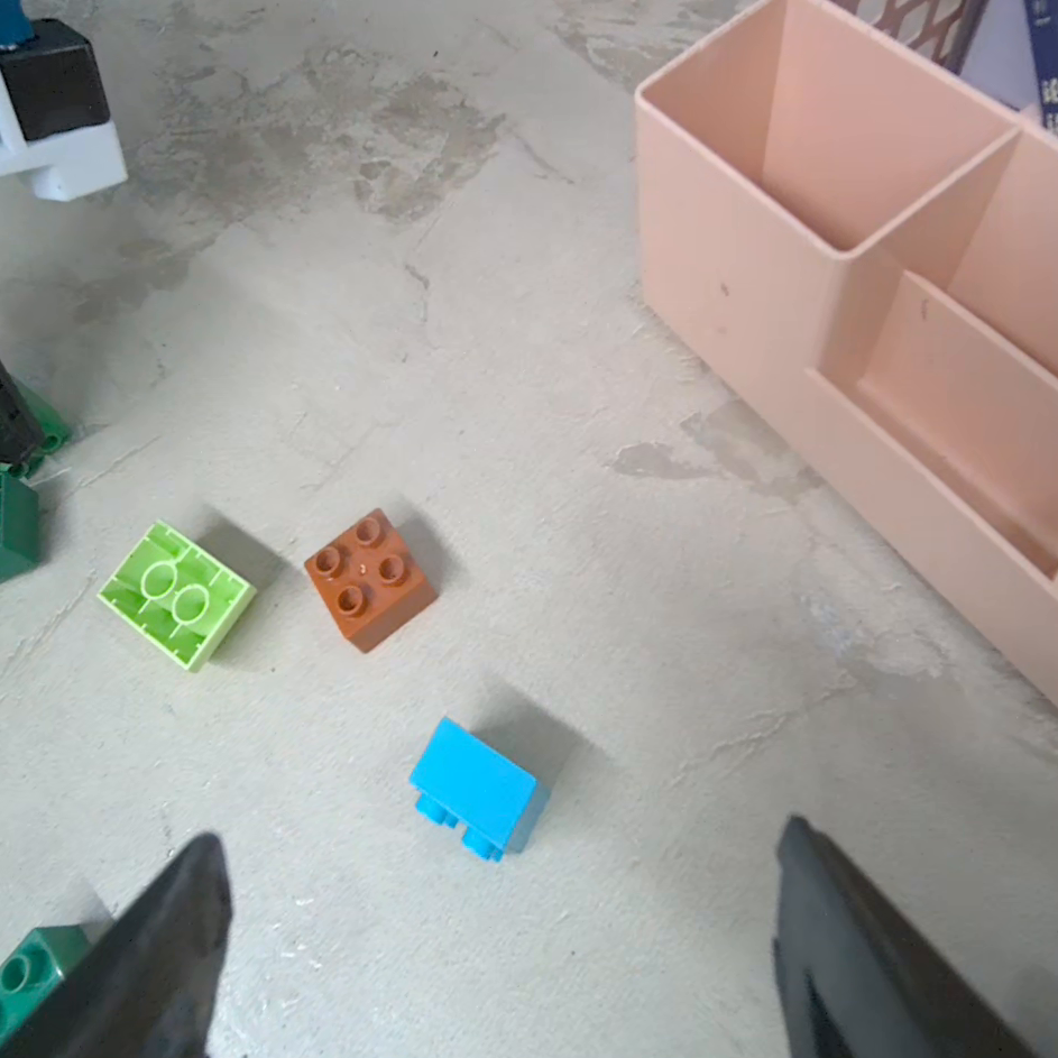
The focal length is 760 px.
### Treating the picture as a map oriented with north at the top, which is further south: the blue brick at (475, 789) or the brown brick at (368, 579)?
The blue brick.

### In the camera image, which way should you not move to go from the blue brick at (475, 789) toward the lime brick at (175, 592), left or right?
Right.

### Which side of the blue brick at (475, 789) is the lime brick at (175, 592) on, right or left?
Left.

### Ranking the objects by how close they appear to the image's bottom edge, closest first, does the blue brick at (475, 789) rank above the brown brick at (368, 579)?
Yes.

